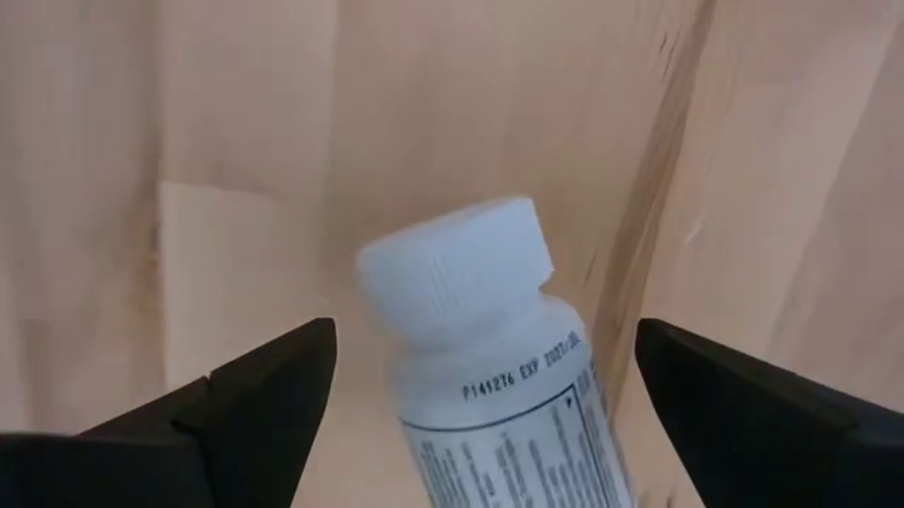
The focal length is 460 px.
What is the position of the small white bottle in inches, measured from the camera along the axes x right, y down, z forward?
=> (0.5, 1.5, 3.6)
